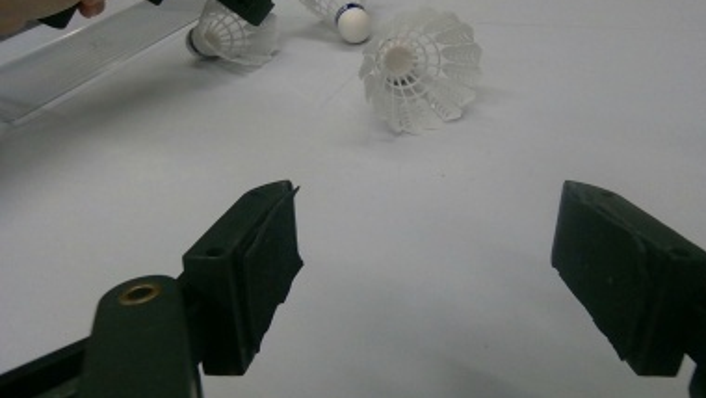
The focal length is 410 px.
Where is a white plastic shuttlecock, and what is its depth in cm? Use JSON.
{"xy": [418, 71], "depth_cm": 22.2}
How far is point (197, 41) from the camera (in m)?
0.326
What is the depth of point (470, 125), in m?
0.219
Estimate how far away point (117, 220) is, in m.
0.206
